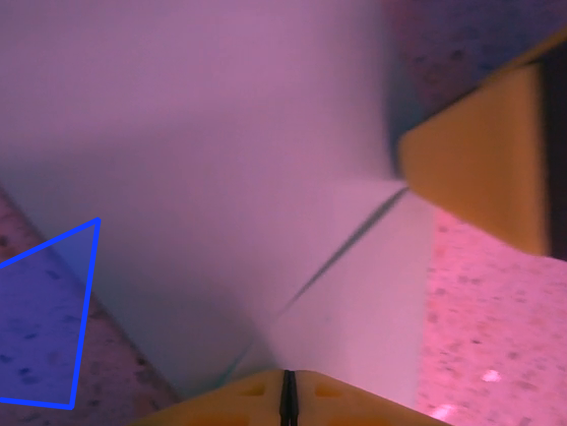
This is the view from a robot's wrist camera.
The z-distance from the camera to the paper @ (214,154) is 8.7 cm.
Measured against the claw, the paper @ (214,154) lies left.
